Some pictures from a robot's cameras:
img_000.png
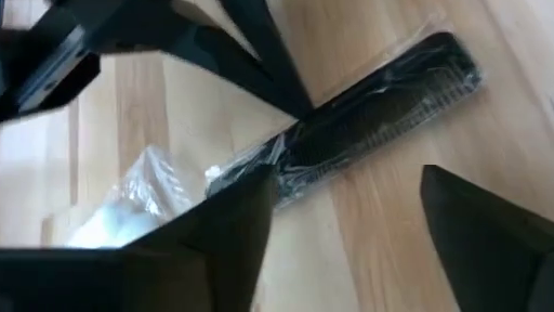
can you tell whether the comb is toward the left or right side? right
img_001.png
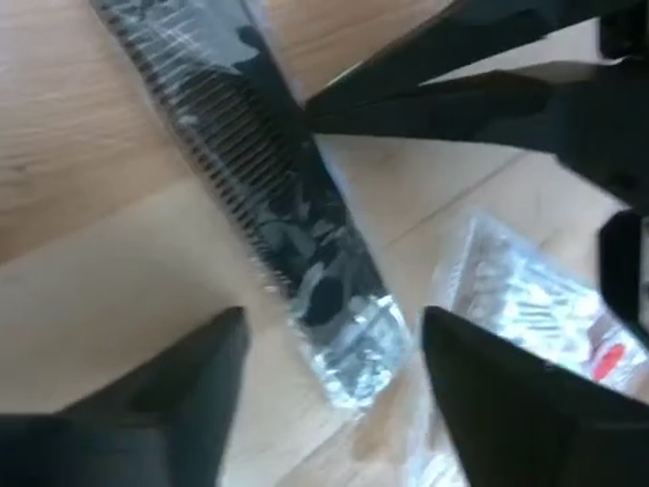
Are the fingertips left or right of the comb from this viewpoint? right
